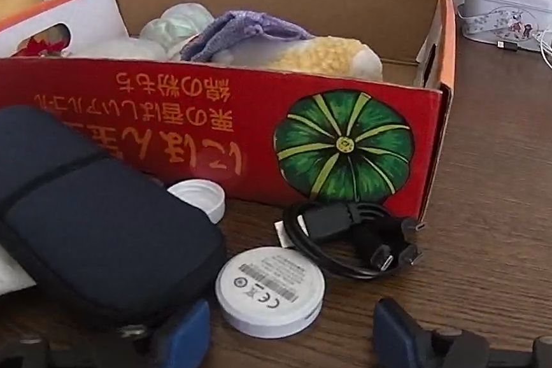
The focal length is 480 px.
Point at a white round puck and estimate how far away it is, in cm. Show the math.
Location: (267, 288)
Edge pixels: (216, 292), (323, 292)
Size in pixels = 323 - 216 = 107 px
Actual size ≈ 3.9 cm
Depth = focal length × actual size / size in pixels = 480 × 3.9 / 107 = 17.5 cm
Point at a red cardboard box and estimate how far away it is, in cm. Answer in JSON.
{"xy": [275, 136], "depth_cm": 20.0}
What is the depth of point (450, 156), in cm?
26.8
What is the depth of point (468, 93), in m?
0.348
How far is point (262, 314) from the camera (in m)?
0.161
